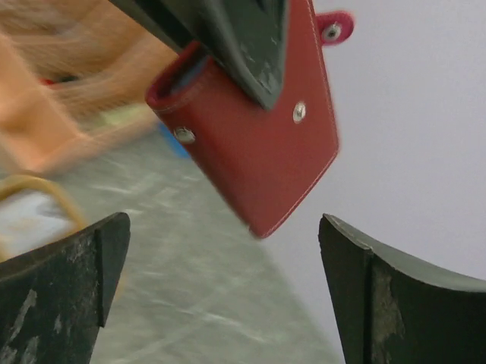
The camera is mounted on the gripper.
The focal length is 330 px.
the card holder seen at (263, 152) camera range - 14.3cm
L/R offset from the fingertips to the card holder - 1.7cm right
